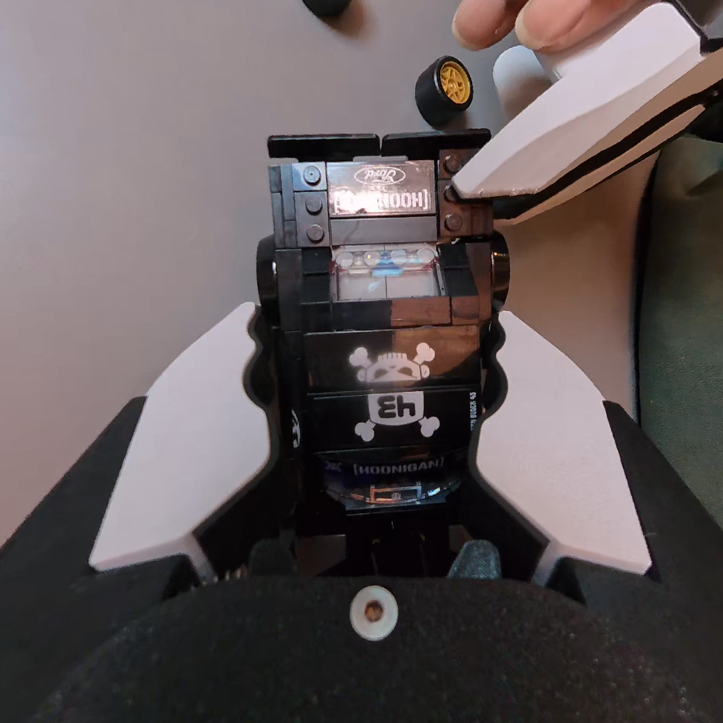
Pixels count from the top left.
**Out of pixel (714, 45) and pixel (458, 671), which is closer in?**
pixel (458, 671)

**how far is it the lego car at pixel (384, 378) to pixel (198, 402)**
46 millimetres

**Distance from pixel (721, 222) to pixel (396, 18)?**
234 millimetres

**Given 200 millimetres, is the lego car at pixel (384, 378) nearer the camera than that? Answer yes or no.**
yes

**How distant is pixel (208, 483) from pixel (558, 71)?**
121 millimetres

